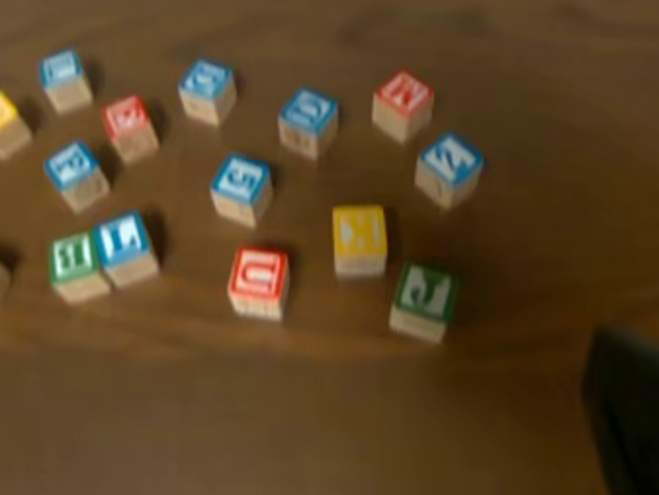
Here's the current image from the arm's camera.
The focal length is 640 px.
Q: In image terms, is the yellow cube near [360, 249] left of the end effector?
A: no
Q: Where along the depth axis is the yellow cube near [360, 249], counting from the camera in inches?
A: 14.5
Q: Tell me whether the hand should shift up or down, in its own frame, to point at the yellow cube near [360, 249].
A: down
